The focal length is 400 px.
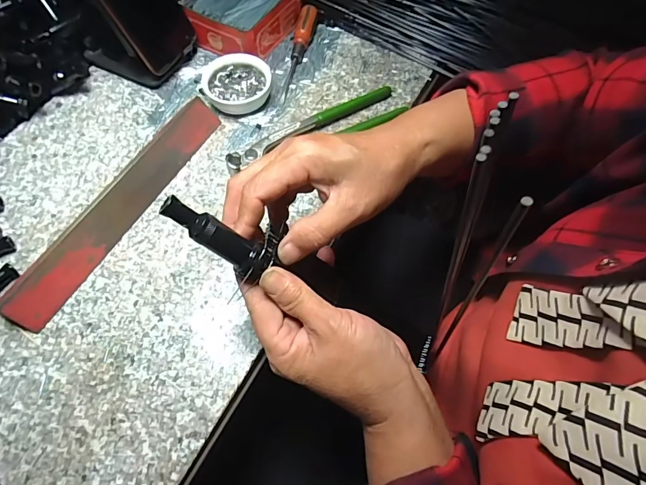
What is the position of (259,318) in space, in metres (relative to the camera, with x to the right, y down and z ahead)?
(-0.041, 0.048, 0.252)

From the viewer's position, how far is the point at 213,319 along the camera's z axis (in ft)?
1.077

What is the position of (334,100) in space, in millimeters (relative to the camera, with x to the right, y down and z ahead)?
(12, -160, 451)

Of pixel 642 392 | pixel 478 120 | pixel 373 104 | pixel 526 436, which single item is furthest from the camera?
pixel 373 104

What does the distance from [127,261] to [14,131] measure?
215mm

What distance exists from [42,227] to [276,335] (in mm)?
267

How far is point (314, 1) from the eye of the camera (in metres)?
0.503

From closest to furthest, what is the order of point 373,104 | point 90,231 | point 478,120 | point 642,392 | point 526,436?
point 642,392, point 526,436, point 478,120, point 90,231, point 373,104

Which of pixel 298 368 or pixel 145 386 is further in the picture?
pixel 145 386

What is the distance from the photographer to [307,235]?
0.801ft

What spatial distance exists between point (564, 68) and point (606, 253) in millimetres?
161

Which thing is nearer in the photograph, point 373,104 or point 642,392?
point 642,392

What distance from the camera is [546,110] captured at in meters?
0.314

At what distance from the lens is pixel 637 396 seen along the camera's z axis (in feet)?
0.620

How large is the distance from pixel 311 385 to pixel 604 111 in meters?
0.282

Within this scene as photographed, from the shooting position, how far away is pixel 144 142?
0.416 m

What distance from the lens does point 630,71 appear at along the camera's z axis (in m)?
0.297

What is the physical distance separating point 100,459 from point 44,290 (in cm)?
13.9

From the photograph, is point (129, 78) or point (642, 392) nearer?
point (642, 392)

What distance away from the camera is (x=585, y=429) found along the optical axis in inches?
7.74

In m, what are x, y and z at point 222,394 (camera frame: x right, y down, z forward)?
(-0.076, 0.114, 0.302)

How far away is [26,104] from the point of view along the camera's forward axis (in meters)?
0.412

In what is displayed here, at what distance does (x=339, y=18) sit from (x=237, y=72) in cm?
15.7
